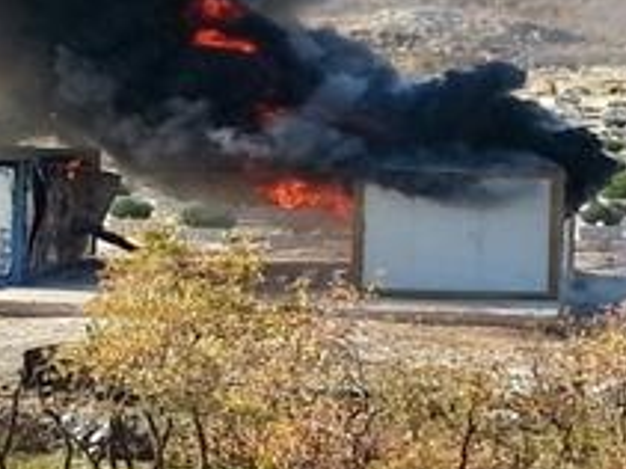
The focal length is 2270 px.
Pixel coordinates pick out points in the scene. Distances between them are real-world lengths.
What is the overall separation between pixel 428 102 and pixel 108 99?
522 cm

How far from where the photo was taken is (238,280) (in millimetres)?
22407

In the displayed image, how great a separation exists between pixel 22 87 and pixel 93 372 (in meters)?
18.7

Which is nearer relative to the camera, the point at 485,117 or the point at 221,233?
the point at 485,117

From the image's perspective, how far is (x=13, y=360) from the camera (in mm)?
29191

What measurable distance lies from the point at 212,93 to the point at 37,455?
1361 cm

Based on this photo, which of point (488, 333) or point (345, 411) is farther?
point (488, 333)

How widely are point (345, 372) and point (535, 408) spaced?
12.8ft

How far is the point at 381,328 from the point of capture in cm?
3202

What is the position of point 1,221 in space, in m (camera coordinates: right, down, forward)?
(-4.84, -0.21, 35.23)

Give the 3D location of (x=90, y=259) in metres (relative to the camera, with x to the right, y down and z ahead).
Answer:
(-3.78, 0.43, 38.61)

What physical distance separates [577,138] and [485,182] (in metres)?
3.72

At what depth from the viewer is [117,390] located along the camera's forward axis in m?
22.6

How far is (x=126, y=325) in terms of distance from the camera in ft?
70.5

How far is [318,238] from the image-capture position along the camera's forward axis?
40277mm

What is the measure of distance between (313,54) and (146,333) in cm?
1894

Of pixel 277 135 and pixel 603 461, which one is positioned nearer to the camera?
pixel 603 461

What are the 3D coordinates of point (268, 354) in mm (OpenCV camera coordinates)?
(-411, 1105, 20959)

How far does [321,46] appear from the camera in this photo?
4012 cm

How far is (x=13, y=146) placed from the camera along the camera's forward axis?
3972 centimetres

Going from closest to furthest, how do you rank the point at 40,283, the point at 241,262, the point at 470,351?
the point at 241,262 → the point at 470,351 → the point at 40,283

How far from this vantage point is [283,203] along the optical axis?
37.8 metres

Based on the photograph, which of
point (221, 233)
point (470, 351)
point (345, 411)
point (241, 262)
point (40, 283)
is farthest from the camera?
point (221, 233)
